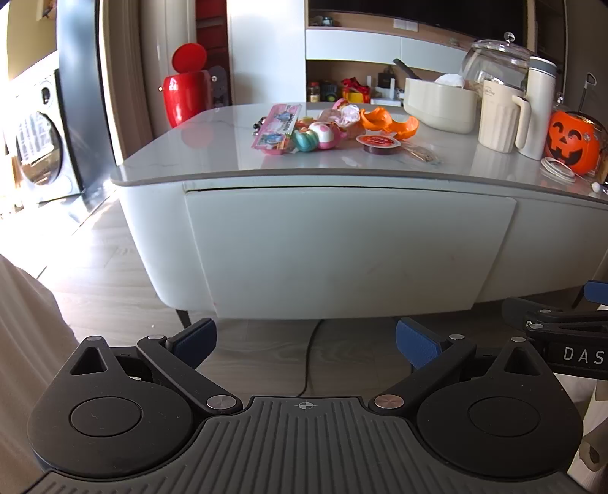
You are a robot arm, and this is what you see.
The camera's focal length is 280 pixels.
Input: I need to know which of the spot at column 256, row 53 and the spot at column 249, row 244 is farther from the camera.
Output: The spot at column 256, row 53
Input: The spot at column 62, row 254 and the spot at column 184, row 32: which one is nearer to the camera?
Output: The spot at column 62, row 254
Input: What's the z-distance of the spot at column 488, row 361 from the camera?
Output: 0.077 m
